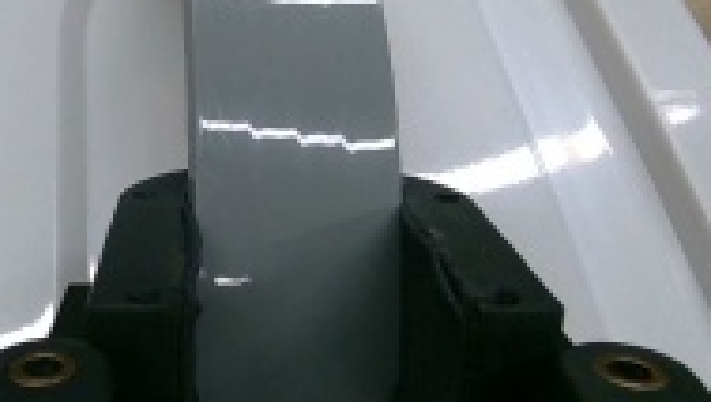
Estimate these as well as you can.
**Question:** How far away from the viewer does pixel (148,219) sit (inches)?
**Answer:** 3.6in.

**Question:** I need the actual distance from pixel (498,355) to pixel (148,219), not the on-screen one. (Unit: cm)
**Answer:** 4.0cm.

